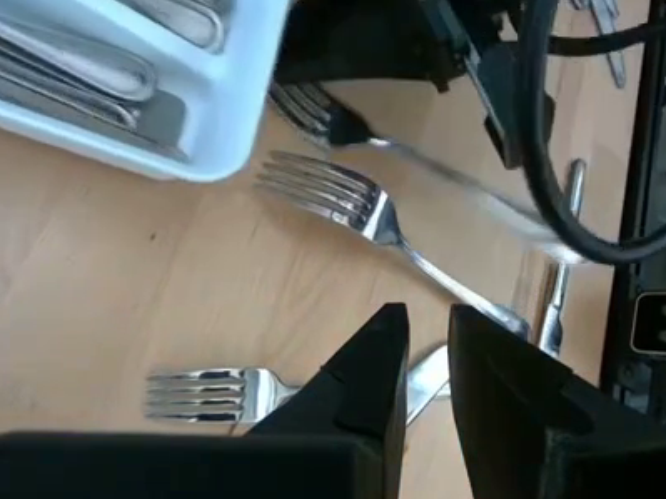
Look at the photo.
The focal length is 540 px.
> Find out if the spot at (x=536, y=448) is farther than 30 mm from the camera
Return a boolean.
true
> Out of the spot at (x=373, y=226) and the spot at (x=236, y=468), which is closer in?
the spot at (x=236, y=468)
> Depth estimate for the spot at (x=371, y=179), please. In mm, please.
About 278 mm from the camera.
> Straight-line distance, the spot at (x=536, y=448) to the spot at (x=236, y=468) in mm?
I'd say 40 mm.
